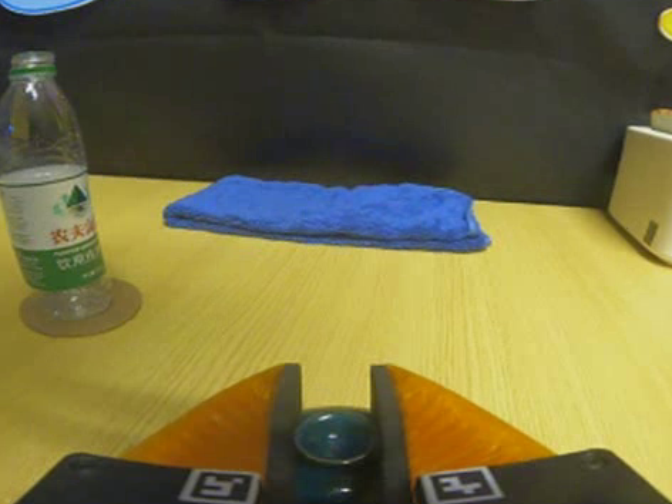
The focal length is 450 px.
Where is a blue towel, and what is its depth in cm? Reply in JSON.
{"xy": [378, 214], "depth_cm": 51.2}
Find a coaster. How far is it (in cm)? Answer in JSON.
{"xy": [61, 328], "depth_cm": 27.9}
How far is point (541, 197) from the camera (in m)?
0.595
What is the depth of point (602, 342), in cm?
27.7
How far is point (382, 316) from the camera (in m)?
0.330
